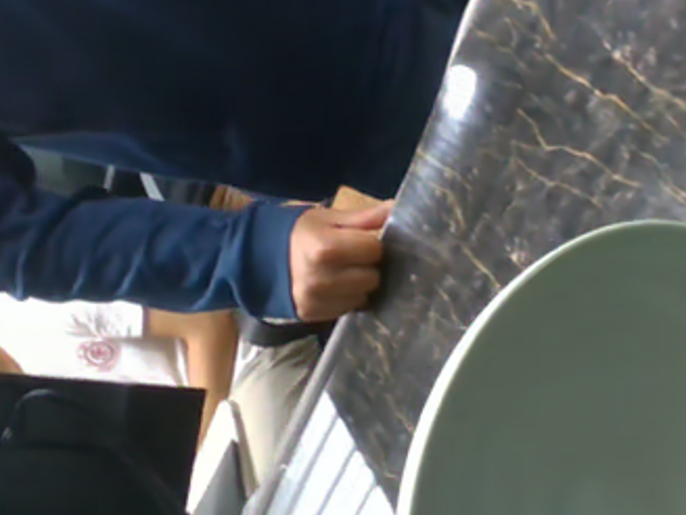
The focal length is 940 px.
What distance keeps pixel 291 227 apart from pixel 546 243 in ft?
0.76

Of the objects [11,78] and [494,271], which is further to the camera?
[11,78]

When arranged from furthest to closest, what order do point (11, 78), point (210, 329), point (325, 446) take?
point (210, 329) > point (325, 446) > point (11, 78)

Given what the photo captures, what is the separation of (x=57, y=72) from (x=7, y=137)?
0.08 metres

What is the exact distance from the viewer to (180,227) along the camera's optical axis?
0.78m

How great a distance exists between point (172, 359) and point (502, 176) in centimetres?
90.6

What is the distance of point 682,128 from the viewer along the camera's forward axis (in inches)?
20.34

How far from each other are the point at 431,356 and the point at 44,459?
1.927 ft

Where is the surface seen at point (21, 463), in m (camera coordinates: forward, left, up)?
(1.085, 0.358, -0.231)

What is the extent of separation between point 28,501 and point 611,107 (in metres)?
0.81

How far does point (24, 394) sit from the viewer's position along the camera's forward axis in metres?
1.12

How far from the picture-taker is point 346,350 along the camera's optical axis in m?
0.82

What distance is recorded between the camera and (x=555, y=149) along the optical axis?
0.61m

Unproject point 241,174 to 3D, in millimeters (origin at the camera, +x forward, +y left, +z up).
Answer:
(912, 96, 78)

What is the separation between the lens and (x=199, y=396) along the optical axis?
122.8 centimetres

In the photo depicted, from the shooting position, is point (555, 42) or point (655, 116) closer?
point (655, 116)

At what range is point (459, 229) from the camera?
69.0cm

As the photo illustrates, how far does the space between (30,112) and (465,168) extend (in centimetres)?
35.3

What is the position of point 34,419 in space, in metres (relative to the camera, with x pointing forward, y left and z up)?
(1.112, 0.352, -0.186)

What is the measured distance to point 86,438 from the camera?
44.77 inches

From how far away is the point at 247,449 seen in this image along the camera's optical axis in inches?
47.11

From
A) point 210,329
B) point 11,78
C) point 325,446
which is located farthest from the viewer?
point 210,329

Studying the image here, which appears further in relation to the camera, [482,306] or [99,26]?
[99,26]
